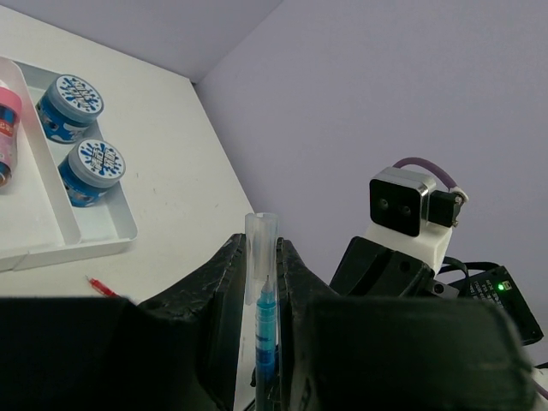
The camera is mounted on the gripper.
### Of the spot at pixel [266, 283] and the spot at pixel [512, 115], which one is farther from the camera?
the spot at pixel [512, 115]

### Of the spot at pixel [499, 390] and the spot at pixel [392, 59], which one is farther from the camera?
the spot at pixel [392, 59]

### How far would I have to move to get from the spot at pixel [266, 283] to the spot at pixel [392, 59] in a straight line?
~0.661 metres

### How far off is the spot at pixel [369, 142] from whoever took this picture?
~0.701 metres

### distance from camera to the spot at pixel [168, 118]?
~0.701 metres

### Can you tell how far the spot at pixel [391, 29] is from the camera?
~0.664 metres

### How far is it from the spot at pixel [499, 390] over to the spot at pixel [168, 118]?
~0.742 metres

